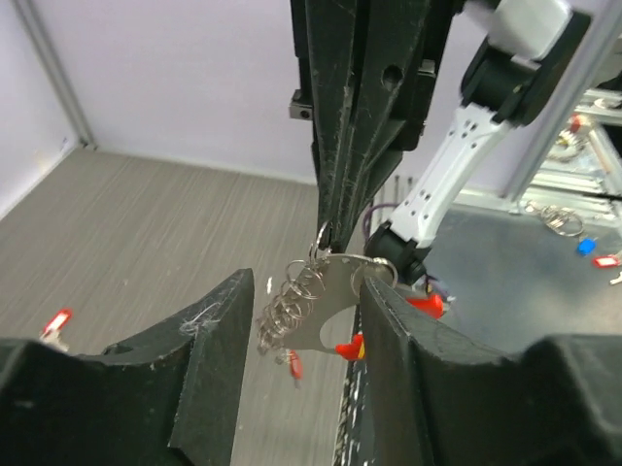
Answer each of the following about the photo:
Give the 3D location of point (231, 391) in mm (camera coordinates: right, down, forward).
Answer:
(-23, 46, 110)

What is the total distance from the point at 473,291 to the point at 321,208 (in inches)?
22.67

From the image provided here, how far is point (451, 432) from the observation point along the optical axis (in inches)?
2.39

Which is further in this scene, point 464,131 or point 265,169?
point 265,169

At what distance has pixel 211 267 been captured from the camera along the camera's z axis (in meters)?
0.68

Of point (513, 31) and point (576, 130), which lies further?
point (576, 130)

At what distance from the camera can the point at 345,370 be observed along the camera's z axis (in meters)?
0.56

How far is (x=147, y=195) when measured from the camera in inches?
31.23

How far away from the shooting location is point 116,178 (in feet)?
2.71

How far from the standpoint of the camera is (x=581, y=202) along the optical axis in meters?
0.83

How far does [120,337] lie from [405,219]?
46.5 cm

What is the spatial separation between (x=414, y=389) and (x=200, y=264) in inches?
25.45

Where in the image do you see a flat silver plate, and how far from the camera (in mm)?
(327, 303), 184 mm

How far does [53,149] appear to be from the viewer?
33.67 inches

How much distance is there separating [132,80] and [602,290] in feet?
3.28

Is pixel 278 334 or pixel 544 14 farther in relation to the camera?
pixel 544 14

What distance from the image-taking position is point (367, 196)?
19.8cm

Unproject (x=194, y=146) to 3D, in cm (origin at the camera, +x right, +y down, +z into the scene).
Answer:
(-27.3, -20.8, 89.1)
